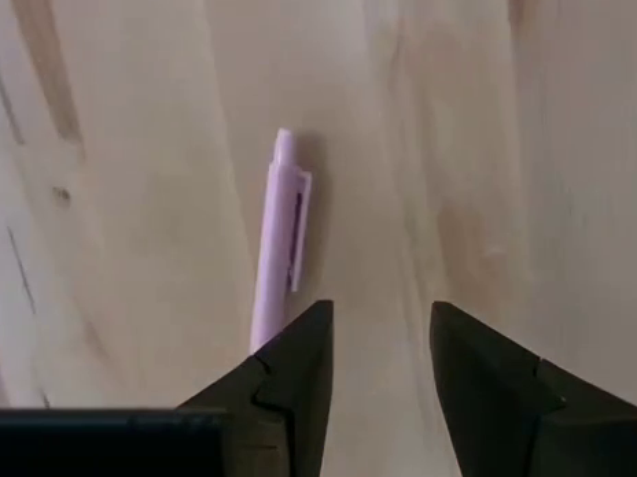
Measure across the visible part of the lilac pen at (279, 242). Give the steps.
True span ≈ 1.3 cm
Opposite edges: (261, 240), (303, 245)
Span in the image = √((303 − 261)² + (245 − 240)²) = 42 px
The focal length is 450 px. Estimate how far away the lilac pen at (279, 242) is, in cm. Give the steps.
Depth = focal length × true span / span in the image = 450 × 1.3 / 42 = 13.9 cm
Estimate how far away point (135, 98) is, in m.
0.131
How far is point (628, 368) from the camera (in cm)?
15.1
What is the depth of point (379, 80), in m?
0.134
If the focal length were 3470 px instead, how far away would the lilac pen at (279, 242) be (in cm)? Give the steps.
Depth = focal length × true span / span in the image = 3470 × 1.3 / 42 = 107.4 cm
